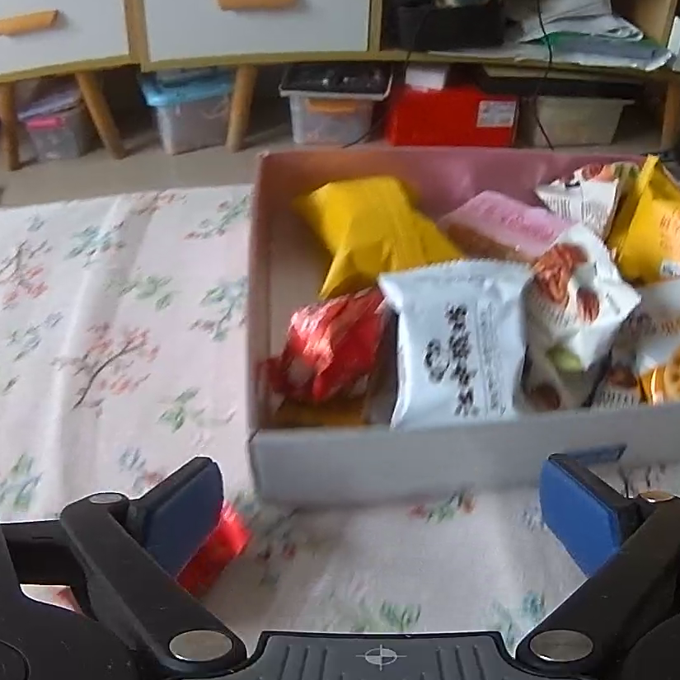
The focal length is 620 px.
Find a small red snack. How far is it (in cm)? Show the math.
Pixel: (330, 352)
Edge pixels: (318, 302), (339, 397)
Size in pixels = sqrt((339 - 318)**2 + (397 - 302)**2) = 97 px
Actual size ~ 3.7 cm
Depth = focal length * actual size / size in pixels = 620 * 3.7 / 97 = 23.6 cm
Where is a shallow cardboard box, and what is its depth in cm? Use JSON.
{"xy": [307, 467], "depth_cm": 20.8}
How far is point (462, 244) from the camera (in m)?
0.320
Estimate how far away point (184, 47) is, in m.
0.901
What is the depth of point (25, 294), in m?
0.310
